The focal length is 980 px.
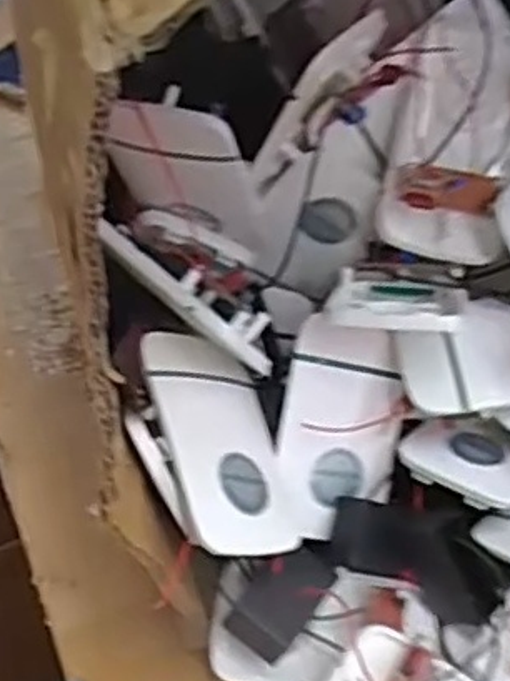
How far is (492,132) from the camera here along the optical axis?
0.429 m

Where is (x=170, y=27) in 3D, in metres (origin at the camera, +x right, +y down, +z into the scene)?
(-0.020, -0.074, 0.247)

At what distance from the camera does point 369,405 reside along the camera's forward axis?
0.432 metres

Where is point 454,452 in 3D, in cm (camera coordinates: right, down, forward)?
(8.7, 4.9, 42.3)

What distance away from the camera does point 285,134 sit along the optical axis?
40.2cm

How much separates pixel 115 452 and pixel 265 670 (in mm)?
125

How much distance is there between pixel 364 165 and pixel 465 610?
0.198m

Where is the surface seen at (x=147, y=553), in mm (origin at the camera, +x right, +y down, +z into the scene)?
(-41, 81, 369)

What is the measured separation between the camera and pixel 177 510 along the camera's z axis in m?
0.374

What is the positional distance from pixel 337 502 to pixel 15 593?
1.987 ft

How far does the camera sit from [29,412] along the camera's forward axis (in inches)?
21.52

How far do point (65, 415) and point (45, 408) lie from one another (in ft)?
0.044

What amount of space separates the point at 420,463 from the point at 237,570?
3.59 inches

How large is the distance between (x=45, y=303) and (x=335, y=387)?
0.249 m

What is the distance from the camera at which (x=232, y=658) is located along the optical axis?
391 mm

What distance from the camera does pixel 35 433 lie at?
1.743 feet

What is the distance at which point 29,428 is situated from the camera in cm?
53.4

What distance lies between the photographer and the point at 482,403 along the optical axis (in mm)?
400
